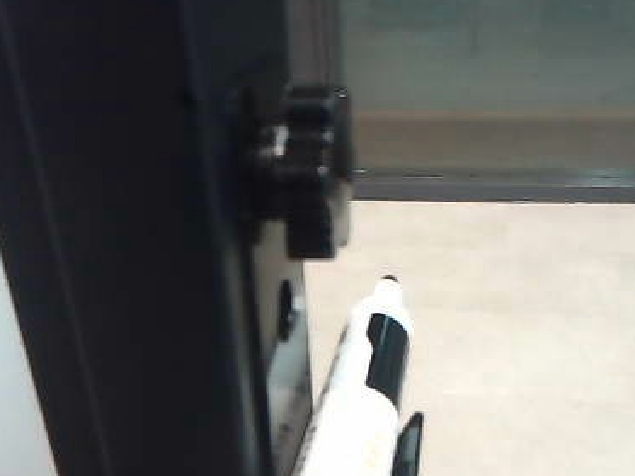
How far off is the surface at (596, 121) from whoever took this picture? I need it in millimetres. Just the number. 2017
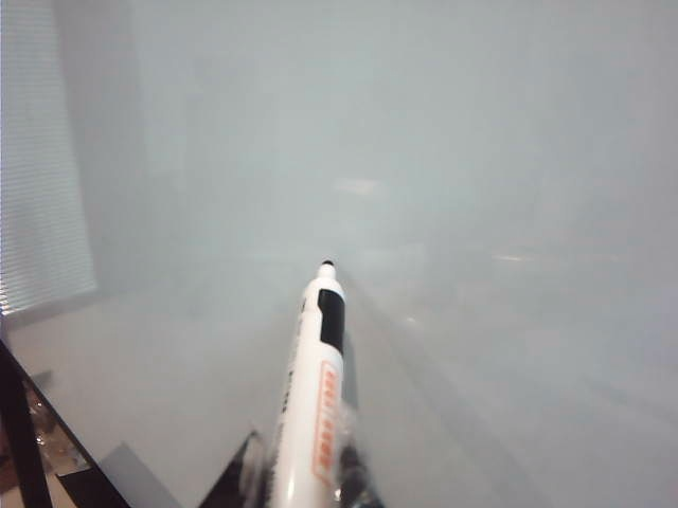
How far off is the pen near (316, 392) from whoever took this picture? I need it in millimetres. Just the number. 111
